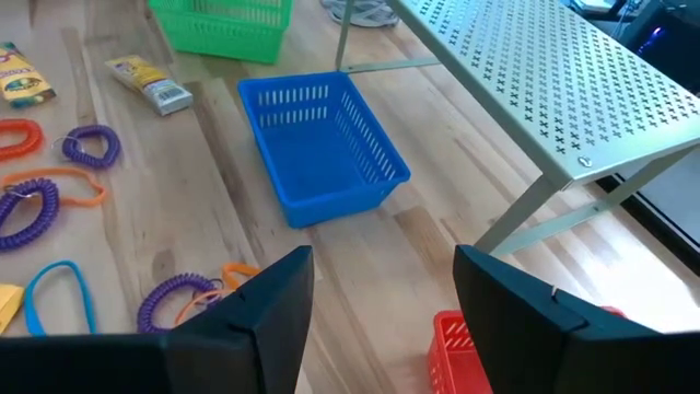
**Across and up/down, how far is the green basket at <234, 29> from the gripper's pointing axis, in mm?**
left: 157 mm, up: 95 mm

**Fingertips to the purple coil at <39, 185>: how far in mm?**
approx. 311 mm

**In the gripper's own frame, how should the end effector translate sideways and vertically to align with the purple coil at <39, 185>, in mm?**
left: 262 mm, down: 33 mm

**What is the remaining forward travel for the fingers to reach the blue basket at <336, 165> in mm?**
approx. 259 mm

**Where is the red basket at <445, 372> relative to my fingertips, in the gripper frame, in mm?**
right: 44 mm, down: 123 mm, forward: 70 mm

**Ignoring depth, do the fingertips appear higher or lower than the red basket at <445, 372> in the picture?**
higher

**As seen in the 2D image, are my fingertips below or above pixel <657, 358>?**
above

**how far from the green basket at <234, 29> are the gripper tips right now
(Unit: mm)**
approx. 408 mm

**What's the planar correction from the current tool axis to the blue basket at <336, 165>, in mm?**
left: 33 mm, down: 44 mm

